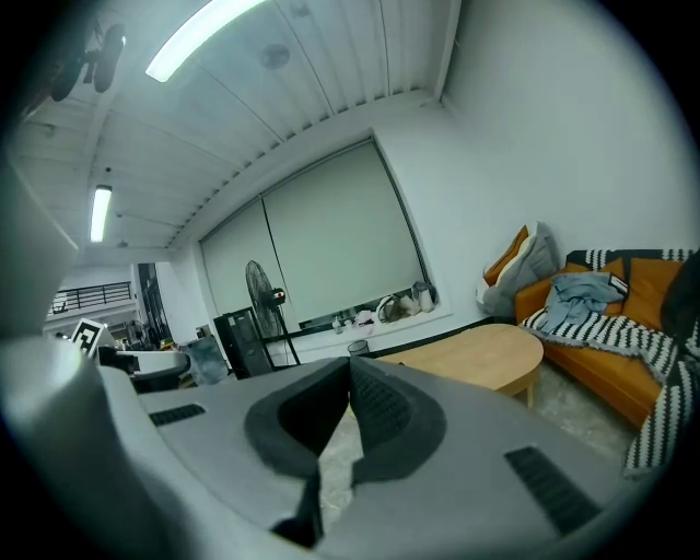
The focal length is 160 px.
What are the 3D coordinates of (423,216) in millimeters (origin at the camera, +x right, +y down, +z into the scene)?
(778, -614, 1538)

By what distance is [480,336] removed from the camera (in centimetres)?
75.3

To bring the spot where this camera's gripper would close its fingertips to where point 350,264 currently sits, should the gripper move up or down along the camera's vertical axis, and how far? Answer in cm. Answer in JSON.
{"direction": "up", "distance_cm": 20.0}

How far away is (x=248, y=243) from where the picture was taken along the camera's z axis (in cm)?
225.7

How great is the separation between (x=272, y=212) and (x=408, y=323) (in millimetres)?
2238

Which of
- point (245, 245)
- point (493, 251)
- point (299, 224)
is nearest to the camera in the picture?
point (493, 251)

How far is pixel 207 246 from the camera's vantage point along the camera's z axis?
8.266ft

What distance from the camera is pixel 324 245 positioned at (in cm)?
200.2

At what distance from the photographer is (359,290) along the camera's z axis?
1962 millimetres

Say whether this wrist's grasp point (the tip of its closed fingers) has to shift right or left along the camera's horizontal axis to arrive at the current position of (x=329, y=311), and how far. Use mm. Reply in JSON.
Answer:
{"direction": "left", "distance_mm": 212}

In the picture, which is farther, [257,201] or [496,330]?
[257,201]

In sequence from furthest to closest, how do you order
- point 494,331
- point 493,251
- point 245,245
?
1. point 245,245
2. point 493,251
3. point 494,331

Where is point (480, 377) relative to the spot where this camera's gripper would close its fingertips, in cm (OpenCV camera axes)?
(53.8, 35.1, 38.4)

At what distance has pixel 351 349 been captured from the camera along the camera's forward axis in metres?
1.687

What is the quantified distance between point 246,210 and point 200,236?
1231 mm

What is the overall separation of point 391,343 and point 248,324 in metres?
1.769

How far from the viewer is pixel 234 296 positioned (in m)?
2.400

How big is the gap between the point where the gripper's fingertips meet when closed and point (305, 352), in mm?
2130

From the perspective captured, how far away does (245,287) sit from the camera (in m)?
2.322

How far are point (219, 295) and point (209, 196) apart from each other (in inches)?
66.62

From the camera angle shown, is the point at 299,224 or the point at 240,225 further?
the point at 240,225

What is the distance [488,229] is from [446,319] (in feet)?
3.440

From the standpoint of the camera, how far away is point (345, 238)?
194.6 cm

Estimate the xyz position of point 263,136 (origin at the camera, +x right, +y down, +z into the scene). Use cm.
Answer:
(-101.2, -169.2, 150.8)

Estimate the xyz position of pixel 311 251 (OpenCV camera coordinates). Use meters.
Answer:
(-0.453, -0.321, 2.044)

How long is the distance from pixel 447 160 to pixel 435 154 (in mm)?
144

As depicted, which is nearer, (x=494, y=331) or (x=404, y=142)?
(x=494, y=331)
